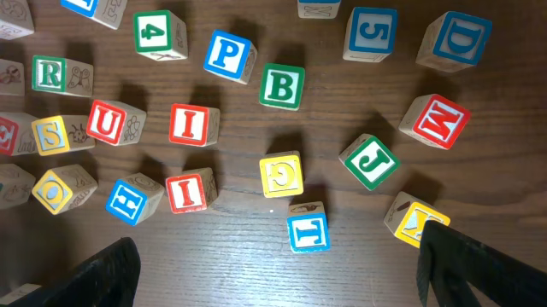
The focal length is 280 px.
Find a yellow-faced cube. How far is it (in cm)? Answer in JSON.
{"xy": [279, 165], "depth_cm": 20.9}
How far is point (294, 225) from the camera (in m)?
0.212
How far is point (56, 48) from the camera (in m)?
0.252
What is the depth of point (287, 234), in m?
0.246
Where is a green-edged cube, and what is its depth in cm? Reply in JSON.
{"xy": [282, 86], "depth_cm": 20.2}
